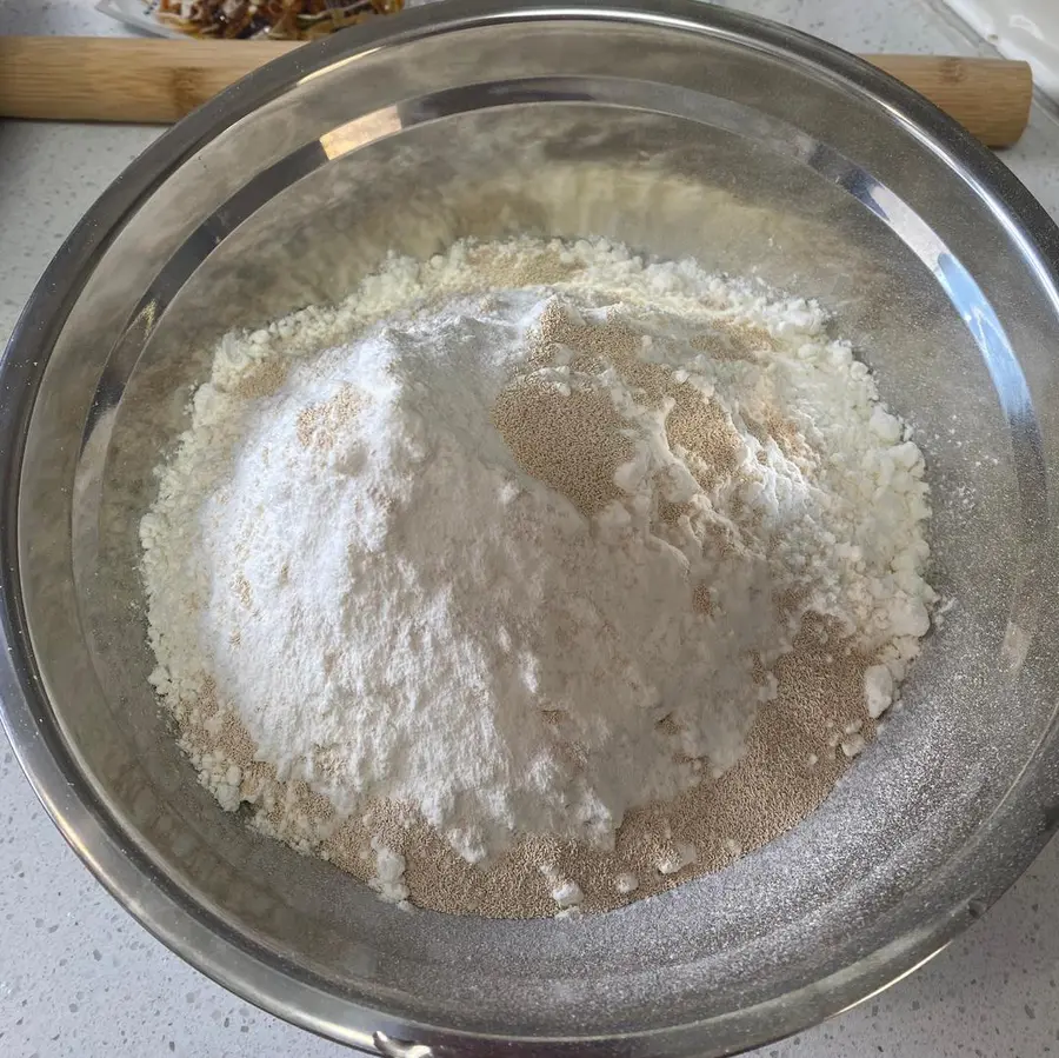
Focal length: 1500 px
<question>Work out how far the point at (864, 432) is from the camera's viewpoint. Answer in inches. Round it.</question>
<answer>16in</answer>
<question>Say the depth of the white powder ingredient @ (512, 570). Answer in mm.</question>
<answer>351mm</answer>
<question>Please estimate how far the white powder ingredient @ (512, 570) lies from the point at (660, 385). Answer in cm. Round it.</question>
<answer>7cm</answer>
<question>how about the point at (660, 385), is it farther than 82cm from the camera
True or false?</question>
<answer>False</answer>
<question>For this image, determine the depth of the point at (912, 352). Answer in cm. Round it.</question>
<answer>40cm</answer>
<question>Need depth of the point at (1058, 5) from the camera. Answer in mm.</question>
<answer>452mm</answer>
